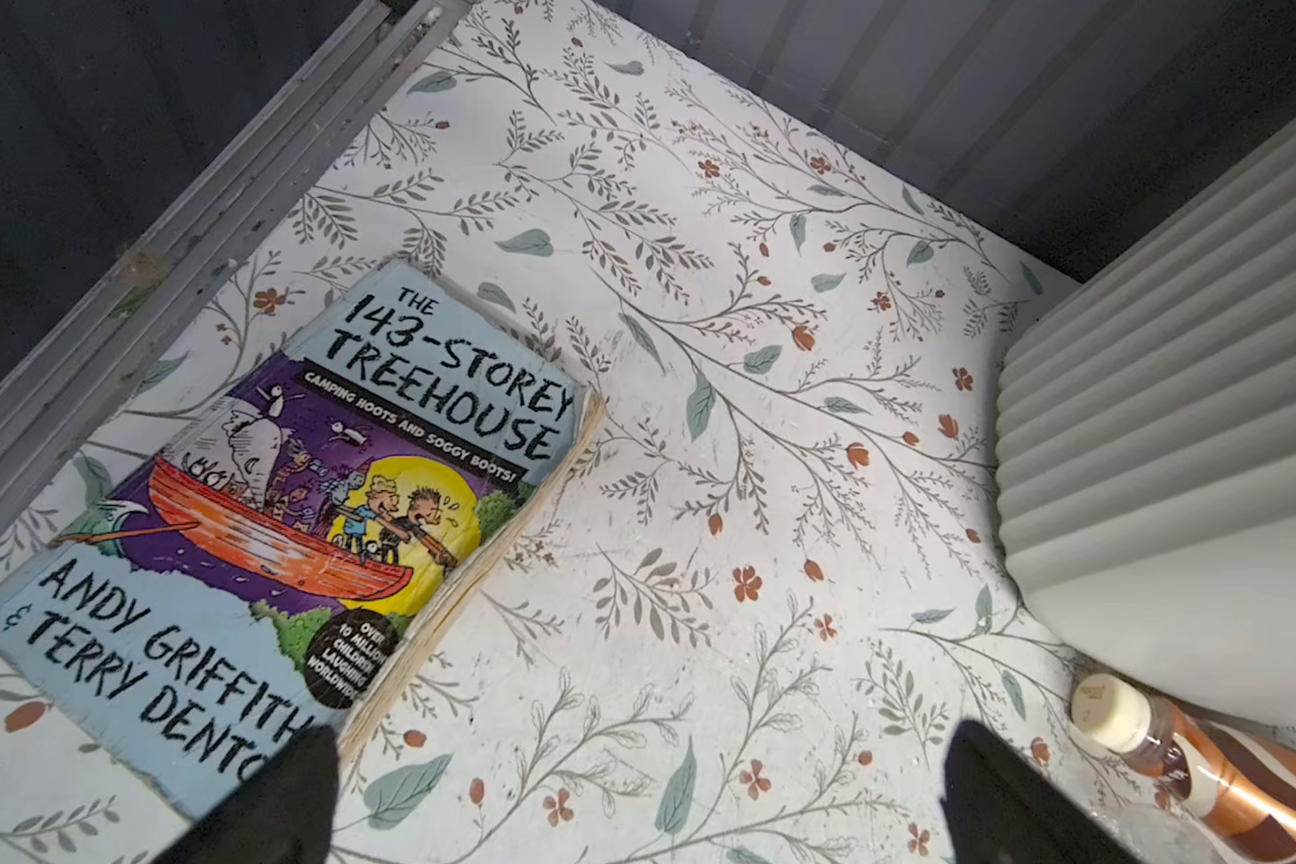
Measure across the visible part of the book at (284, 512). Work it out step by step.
Actual span ~ 13.0 cm
Edges: (201, 415), (417, 668)
Span in pixels = sqrt((417 - 201)**2 + (668 - 415)**2) = 333 px
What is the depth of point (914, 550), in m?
0.342
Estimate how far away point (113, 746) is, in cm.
19.3
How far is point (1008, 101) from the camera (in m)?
0.431
